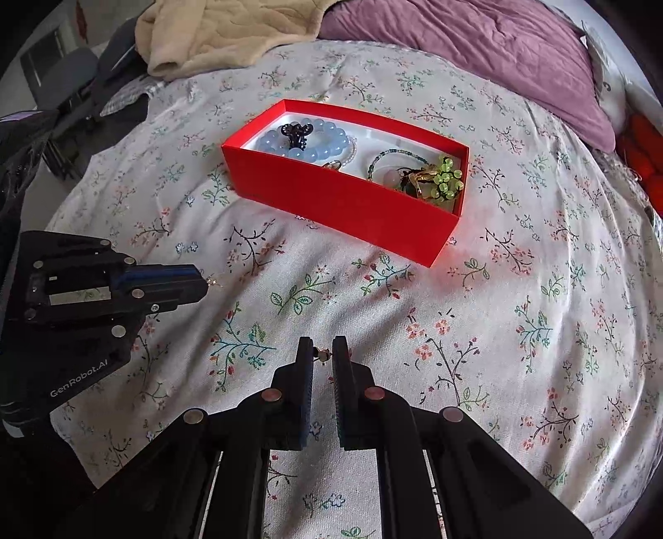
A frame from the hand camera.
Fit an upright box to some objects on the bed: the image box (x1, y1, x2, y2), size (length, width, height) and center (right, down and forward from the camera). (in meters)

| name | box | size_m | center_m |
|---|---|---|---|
| red box | [221, 100, 469, 267] | [0.190, 0.110, 0.047] | [0.012, -0.089, 0.197] |

